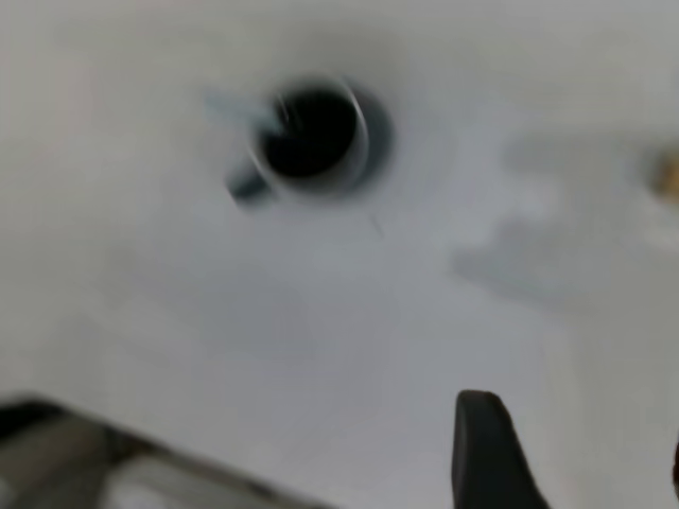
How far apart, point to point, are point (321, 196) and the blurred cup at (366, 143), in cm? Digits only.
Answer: 6.0
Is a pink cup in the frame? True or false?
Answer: false
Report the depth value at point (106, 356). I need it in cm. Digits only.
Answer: 56.5
